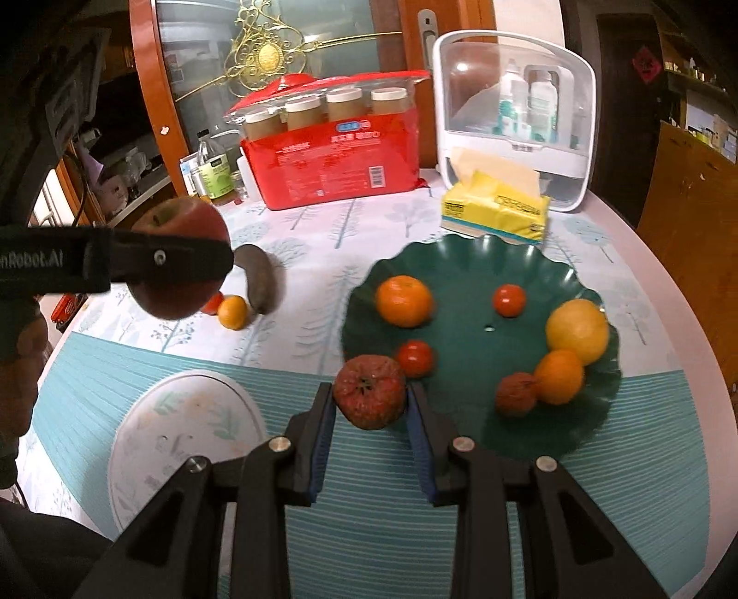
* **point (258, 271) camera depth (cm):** 28.8
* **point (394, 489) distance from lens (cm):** 15.5
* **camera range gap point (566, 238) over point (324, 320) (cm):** 5.0
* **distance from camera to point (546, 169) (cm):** 30.7
